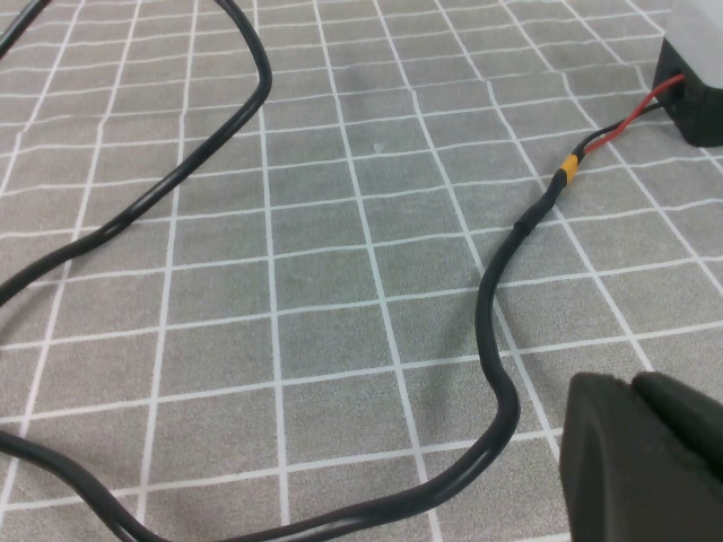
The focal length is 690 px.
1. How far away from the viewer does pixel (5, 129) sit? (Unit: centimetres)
Roughly 44.7 cm.
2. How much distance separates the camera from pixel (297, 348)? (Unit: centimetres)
Around 29.0 cm.
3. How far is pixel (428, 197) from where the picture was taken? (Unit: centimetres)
Its depth is about 35.5 cm.
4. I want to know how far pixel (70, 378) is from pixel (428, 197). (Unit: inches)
Best guess: 7.4 in.
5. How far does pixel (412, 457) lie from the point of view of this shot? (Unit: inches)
Depth: 9.7 in.
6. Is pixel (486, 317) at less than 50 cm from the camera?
yep
